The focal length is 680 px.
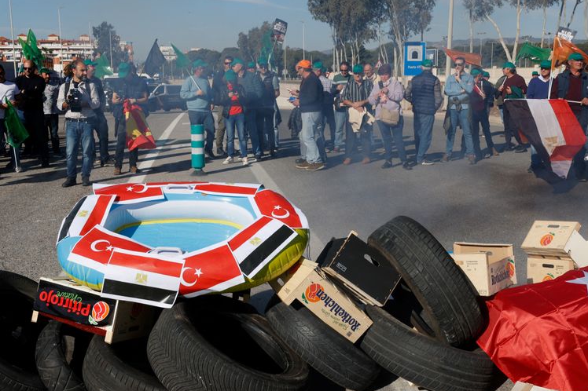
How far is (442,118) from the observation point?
91.4ft

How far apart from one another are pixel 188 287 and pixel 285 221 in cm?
97

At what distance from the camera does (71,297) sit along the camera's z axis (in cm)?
400

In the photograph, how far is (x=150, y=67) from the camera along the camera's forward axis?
18.7 m

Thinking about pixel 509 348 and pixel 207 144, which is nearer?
pixel 509 348

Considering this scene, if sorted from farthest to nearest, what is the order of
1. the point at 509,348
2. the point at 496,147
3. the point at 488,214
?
1. the point at 496,147
2. the point at 488,214
3. the point at 509,348

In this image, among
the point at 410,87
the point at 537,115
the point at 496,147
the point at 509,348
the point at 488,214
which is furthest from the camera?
the point at 496,147

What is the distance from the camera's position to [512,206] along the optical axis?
360 inches

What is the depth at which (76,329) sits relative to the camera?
13.8 ft

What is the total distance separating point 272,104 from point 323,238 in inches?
283

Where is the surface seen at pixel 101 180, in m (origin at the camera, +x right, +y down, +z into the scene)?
(-3.27, -0.25, 11.62)

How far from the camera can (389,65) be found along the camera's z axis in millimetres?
13179

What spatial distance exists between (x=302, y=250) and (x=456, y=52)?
12.4 metres

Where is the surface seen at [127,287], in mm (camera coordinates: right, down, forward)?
(-966, 536, 3977)

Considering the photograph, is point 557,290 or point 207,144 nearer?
point 557,290

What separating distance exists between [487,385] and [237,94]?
1025 centimetres

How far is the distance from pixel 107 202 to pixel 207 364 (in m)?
1.99

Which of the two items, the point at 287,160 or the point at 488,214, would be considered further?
the point at 287,160

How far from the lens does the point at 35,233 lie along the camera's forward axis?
787 centimetres

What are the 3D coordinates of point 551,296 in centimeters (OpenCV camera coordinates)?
(159, 62, 416)

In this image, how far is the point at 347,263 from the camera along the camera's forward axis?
420 cm

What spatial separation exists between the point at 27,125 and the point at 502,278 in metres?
11.2

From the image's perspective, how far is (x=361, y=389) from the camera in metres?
3.93
